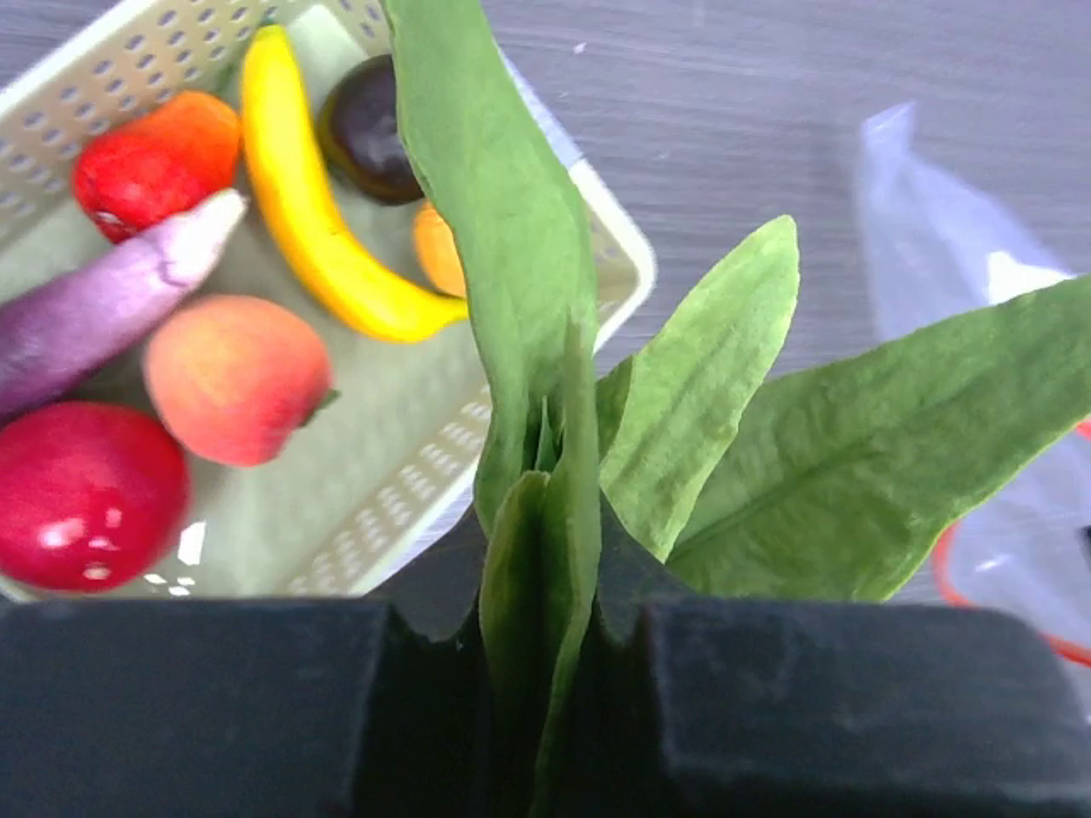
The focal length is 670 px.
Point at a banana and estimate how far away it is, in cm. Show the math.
Position in the image: (369, 297)
Edges: (241, 79), (416, 342)
Size in pixels = √((416 − 241)² + (342 − 79)²) = 316 px
Real size ≈ 13.6 cm
Distance = focal length × real size ÷ size in pixels = 670 × 13.6 ÷ 316 = 28.8 cm
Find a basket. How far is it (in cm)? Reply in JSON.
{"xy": [319, 520], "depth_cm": 34.1}
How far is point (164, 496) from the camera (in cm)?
26.8
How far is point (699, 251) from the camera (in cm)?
40.5
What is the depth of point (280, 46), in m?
0.289
